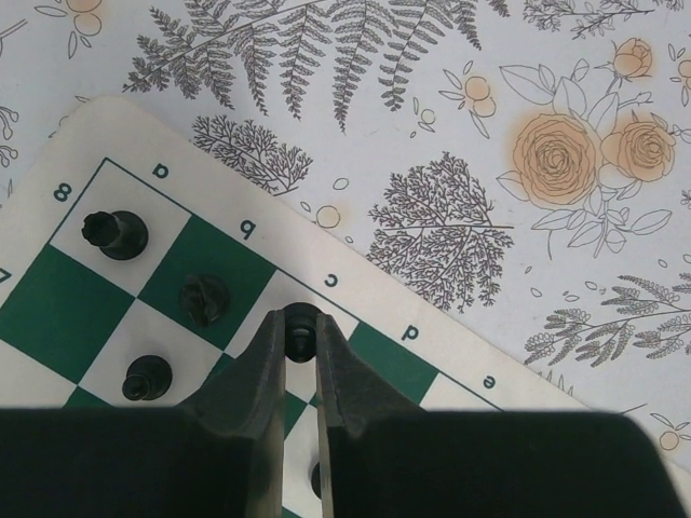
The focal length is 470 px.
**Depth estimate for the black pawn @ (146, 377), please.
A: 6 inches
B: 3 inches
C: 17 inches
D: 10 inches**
A

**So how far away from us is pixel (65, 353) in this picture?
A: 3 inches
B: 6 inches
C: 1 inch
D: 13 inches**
B

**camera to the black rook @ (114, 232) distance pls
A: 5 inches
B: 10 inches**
A

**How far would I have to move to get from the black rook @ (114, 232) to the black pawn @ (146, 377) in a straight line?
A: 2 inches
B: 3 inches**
A

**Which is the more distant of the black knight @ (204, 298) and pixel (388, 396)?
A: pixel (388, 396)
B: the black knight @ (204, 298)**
B

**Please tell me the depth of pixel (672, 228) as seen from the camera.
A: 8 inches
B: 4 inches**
A

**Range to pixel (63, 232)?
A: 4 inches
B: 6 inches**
B

